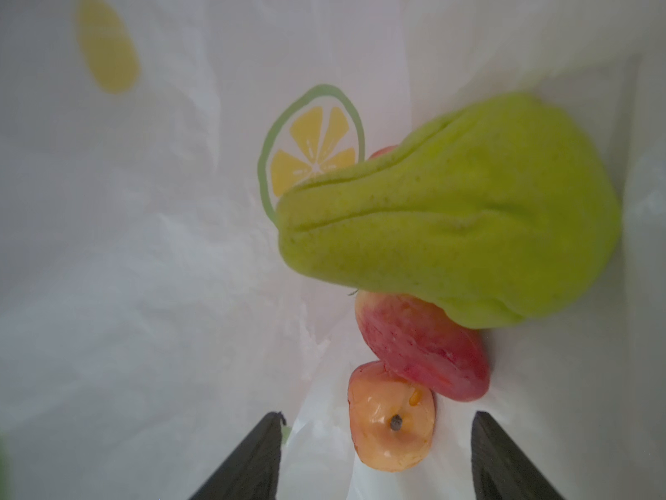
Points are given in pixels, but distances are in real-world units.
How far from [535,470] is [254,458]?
6.8cm

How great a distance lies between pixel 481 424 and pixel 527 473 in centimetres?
1.6

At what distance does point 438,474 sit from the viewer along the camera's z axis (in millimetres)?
160

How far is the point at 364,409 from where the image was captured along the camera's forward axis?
15.9cm

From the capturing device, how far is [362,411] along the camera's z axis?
0.524 ft

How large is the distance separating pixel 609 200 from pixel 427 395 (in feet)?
0.417

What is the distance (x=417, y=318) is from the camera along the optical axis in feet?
0.399

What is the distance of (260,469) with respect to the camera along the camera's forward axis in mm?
77

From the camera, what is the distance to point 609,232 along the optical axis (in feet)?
0.231

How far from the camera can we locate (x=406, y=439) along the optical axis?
0.153 m

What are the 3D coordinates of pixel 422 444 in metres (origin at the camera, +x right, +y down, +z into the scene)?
(0.052, 0.107, 0.156)

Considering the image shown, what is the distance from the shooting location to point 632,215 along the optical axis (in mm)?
67

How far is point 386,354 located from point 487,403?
0.050 metres

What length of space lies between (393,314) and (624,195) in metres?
0.090

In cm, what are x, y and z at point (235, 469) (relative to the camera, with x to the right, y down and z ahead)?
(-2.3, 4.9, 6.8)

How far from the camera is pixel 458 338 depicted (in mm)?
115

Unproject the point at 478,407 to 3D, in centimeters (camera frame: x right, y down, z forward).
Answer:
(7.0, 7.1, 12.6)
